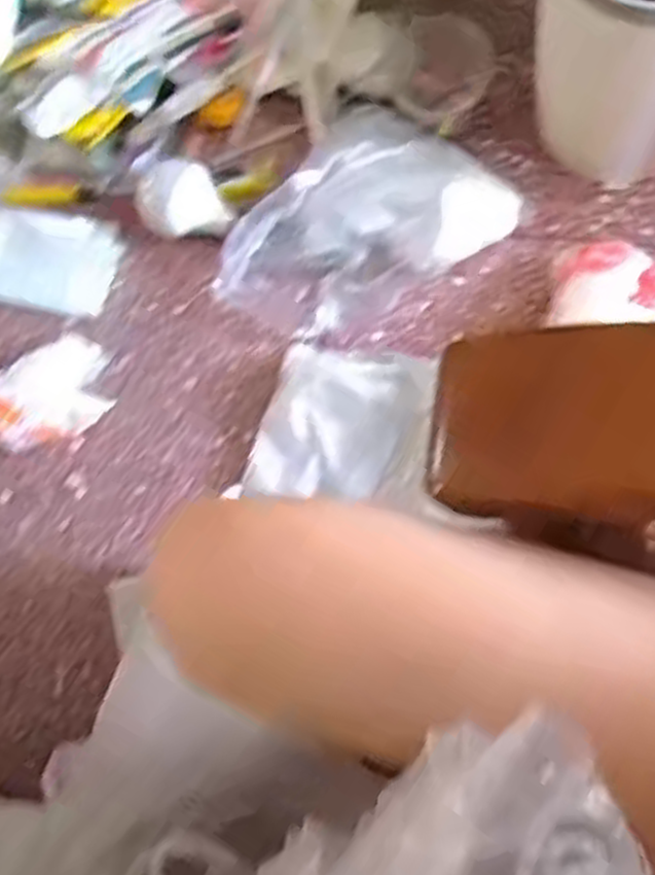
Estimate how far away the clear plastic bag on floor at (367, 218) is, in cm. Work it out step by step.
Opposite edges: (452, 143), (272, 329)
Real size ≈ 30.6 cm
Size in pixels = √((452 - 272)² + (329 - 143)²) = 259 px
Focal length ≈ 820 px
Distance = focal length · real size / size in pixels = 820 · 30.6 / 259 = 96.9 cm
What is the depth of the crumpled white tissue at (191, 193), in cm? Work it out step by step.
Opposite edges: (136, 210), (233, 211)
Real size ≈ 12.1 cm
Size in pixels = √((233 - 136)² + (211 - 210)²) = 97 px
Distance = focal length · real size / size in pixels = 820 · 12.1 / 97 = 102.3 cm
